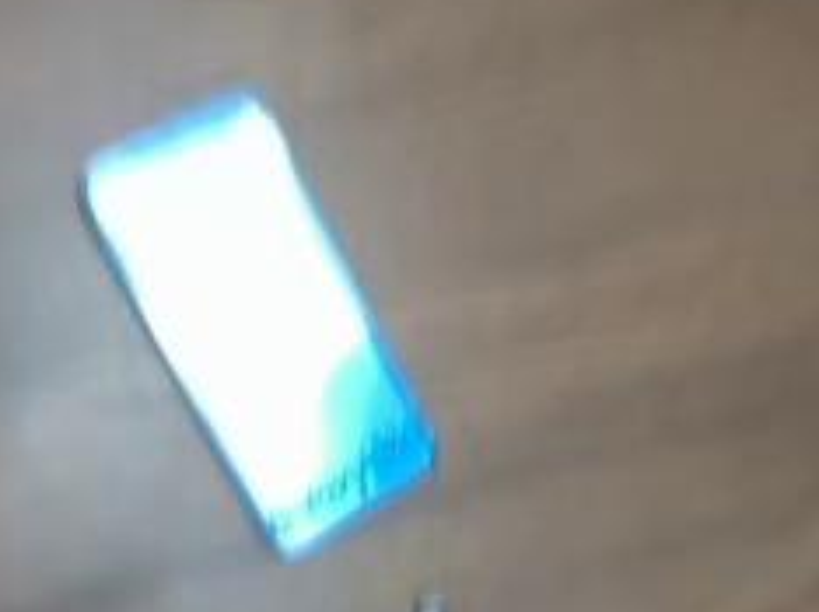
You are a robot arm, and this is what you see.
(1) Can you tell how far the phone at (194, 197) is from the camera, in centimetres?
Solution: About 40.7 cm
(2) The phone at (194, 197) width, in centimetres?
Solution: About 7.4 cm
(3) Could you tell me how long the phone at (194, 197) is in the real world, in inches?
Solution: About 6.2 in
